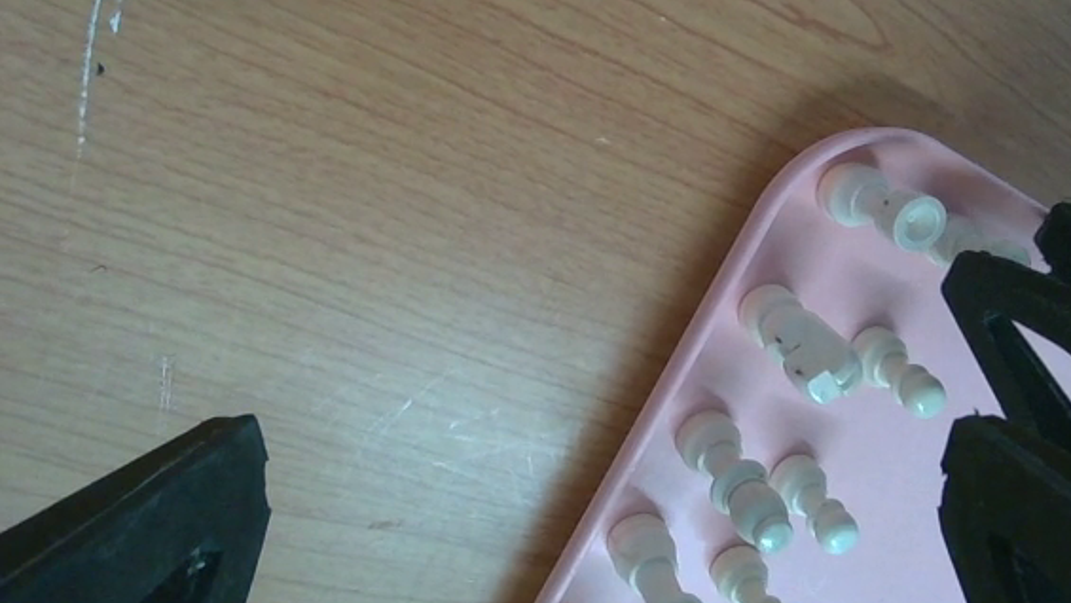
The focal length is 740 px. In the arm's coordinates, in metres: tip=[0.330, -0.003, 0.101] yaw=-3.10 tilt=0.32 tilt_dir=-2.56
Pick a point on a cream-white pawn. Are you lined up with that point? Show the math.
Cream-white pawn: at (709, 438)
Spot straight below the gripper: (503, 244)
Gap right in the image: about 0.051 m
Gap up in the image: about -0.056 m
Image right, in the arm's axes = (cos(yaw), sin(yaw)) = (cos(-3.10), sin(-3.10)) = (-0.999, -0.042)
Image up, in the arm's axes = (-sin(yaw), cos(yaw)) = (0.042, -0.999)
Move = gap right * image right + gap up * image up = 0.051 * (-0.999, -0.042) + (-0.056) * (0.042, -0.999) = (-0.053, 0.054) m
Target = tip + move = (0.330, -0.003) + (-0.053, 0.054) = (0.277, 0.051) m
Distance to move = sqrt((-0.053)^2 + 0.054^2) = 0.076 m
Lined up (within 0.02 m)? 0.076 >= 0.02, so no
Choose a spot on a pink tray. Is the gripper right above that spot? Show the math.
Pink tray: at (891, 590)
Spot straight below the gripper: (503, 244)
Gap right in the image: about 0.123 m
Gap up in the image: about -0.133 m
Image right, in the arm's axes = (cos(yaw), sin(yaw)) = (cos(-3.10), sin(-3.10)) = (-0.999, -0.042)
Image up, in the arm's axes = (-sin(yaw), cos(yaw)) = (0.042, -0.999)
Move = gap right * image right + gap up * image up = 0.123 * (-0.999, -0.042) + (-0.133) * (0.042, -0.999) = (-0.128, 0.128) m
Target = tip + move = (0.330, -0.003) + (-0.128, 0.128) = (0.202, 0.125) m
Distance to move = sqrt((-0.128)^2 + 0.128^2) = 0.181 m
Lined up (within 0.02 m)? 0.181 >= 0.02, so no
